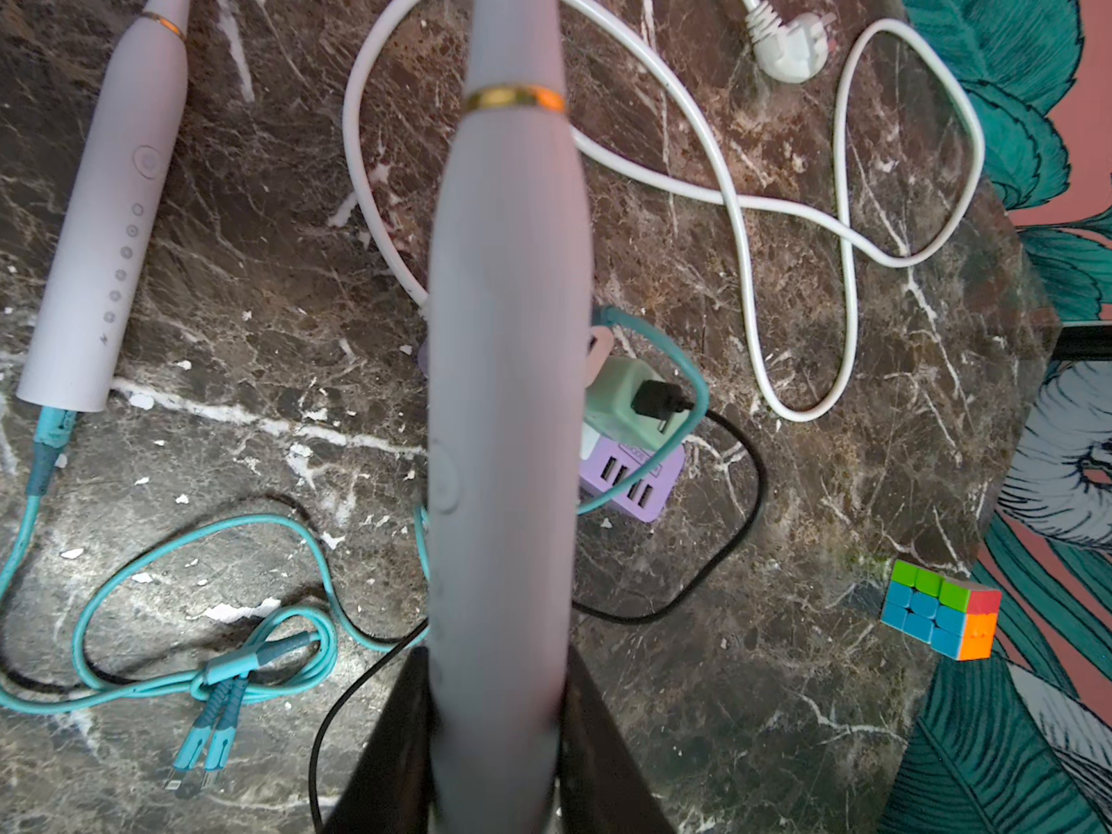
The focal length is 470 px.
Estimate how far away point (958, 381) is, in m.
0.448
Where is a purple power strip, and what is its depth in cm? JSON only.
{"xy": [614, 459], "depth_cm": 25.2}
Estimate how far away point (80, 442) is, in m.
0.182
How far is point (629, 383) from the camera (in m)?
0.192
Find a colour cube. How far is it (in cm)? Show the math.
Position in the image: (943, 609)
Endpoints: (931, 646), (951, 578)
Size in the image = sqrt((951 - 931)**2 + (646 - 578)**2) = 71 px
True size ~ 5.7 cm
Distance = focal length * true size / size in the image = 470 * 5.7 / 71 = 37.7 cm
